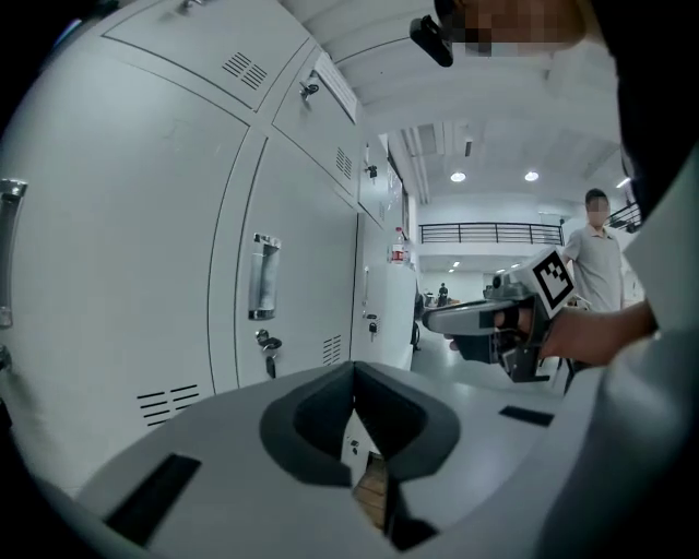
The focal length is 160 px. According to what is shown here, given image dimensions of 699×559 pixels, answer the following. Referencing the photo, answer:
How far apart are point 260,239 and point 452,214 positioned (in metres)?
6.513

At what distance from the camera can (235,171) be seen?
0.156 m

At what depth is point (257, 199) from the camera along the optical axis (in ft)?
0.615

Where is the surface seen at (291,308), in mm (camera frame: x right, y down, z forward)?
(-92, 45, 247)

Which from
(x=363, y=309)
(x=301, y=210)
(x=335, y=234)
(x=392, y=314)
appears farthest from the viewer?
(x=392, y=314)

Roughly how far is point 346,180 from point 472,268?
6563mm

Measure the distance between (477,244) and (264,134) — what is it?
20.499 ft

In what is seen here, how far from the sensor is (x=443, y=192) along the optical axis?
16.673ft

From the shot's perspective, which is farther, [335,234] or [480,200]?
[480,200]

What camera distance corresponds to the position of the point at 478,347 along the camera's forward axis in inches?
7.12

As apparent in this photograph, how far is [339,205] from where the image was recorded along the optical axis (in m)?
0.357

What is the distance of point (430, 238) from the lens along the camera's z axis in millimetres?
5393

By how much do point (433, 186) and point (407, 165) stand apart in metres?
1.549

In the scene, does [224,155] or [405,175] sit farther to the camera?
[405,175]

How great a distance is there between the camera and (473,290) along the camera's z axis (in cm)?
499.8

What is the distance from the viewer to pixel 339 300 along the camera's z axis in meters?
0.369

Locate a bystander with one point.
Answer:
[595, 246]

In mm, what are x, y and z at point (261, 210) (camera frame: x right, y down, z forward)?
(-118, -93, 195)
